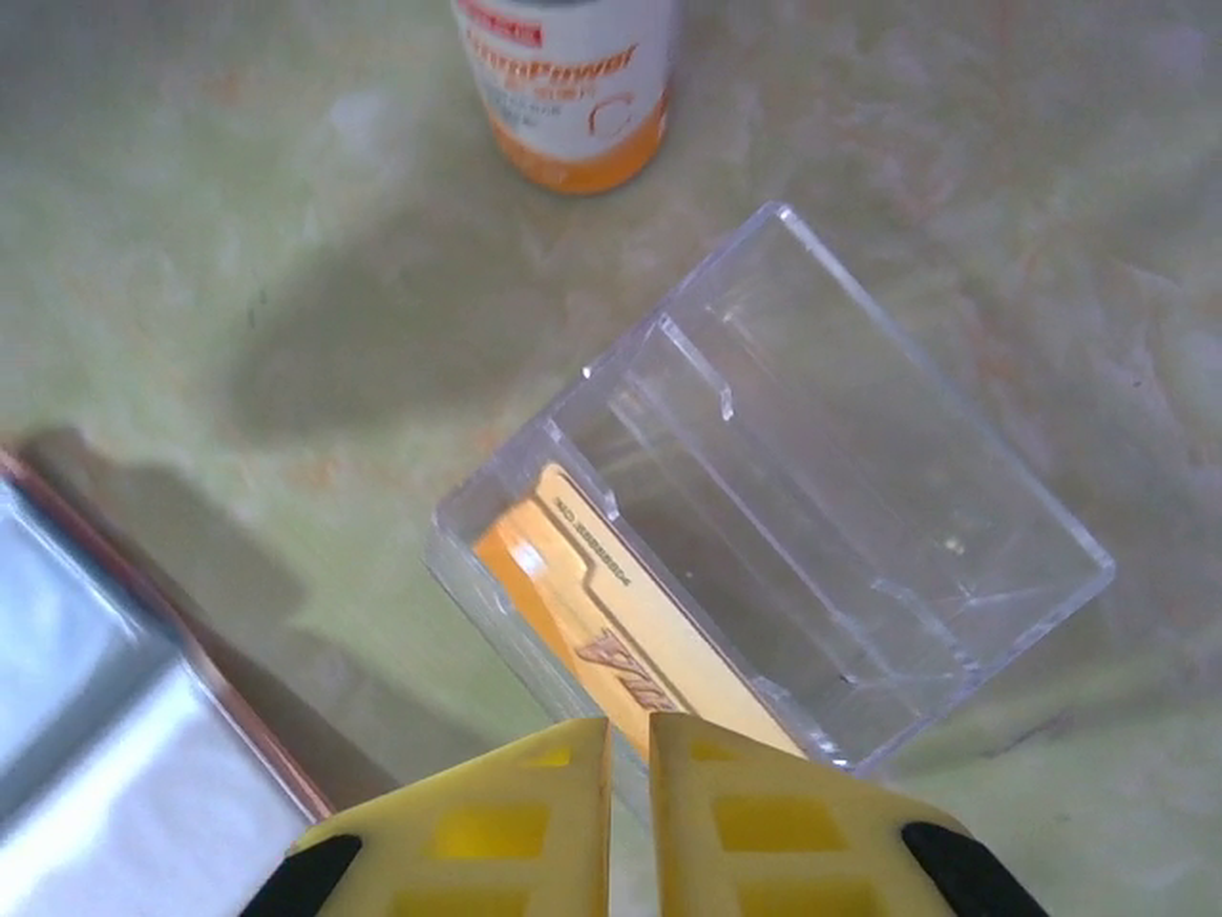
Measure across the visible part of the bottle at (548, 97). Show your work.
Actual size: about 4.6 cm
Edges: (482, 97), (667, 97)
Apparent size = 667 - 482 = 185 px
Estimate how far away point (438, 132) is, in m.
0.22
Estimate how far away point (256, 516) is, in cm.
21.2
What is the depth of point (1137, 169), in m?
0.22
